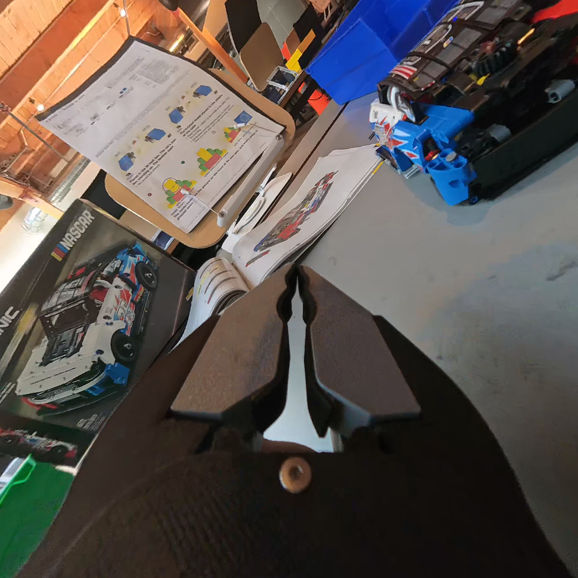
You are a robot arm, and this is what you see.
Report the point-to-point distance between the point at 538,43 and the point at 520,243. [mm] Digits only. 104
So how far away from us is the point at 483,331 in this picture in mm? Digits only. 127
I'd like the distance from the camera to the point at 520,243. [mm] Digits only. 136
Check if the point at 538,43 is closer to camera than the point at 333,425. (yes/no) no
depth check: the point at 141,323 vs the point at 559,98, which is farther point at 141,323
